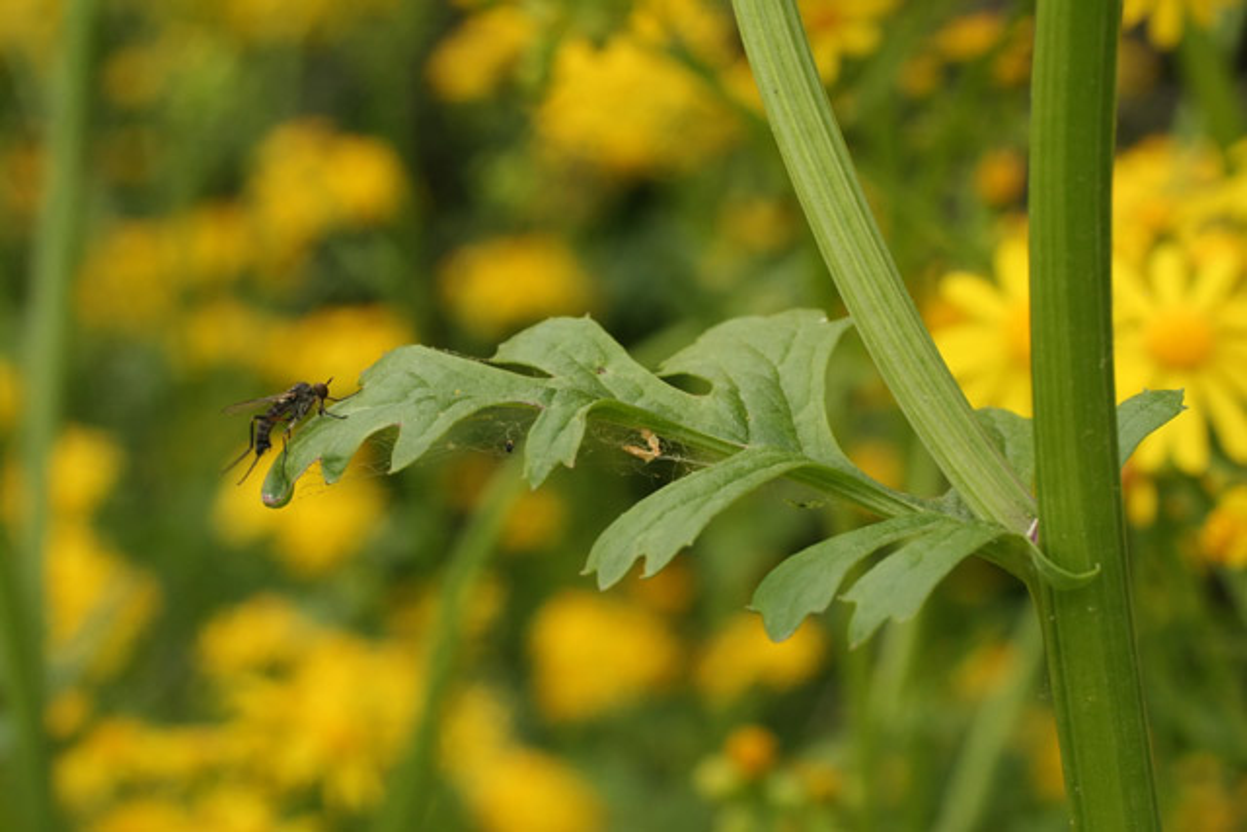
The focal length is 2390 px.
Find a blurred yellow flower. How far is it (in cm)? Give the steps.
Location: (630, 110)
Opposite edges: (548, 90), (733, 133)
Span in the image = √((733 − 548)² + (133 − 90)²) = 190 px
Physical span ≈ 2.4 cm
Distance from the camera = focal length × physical span / span in the image = 2390 × 2.4 / 190 = 30.2 cm
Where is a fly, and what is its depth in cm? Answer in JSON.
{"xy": [279, 417], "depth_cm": 15.2}
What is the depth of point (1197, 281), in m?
0.198
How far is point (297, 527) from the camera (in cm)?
36.6
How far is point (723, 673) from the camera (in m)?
0.325
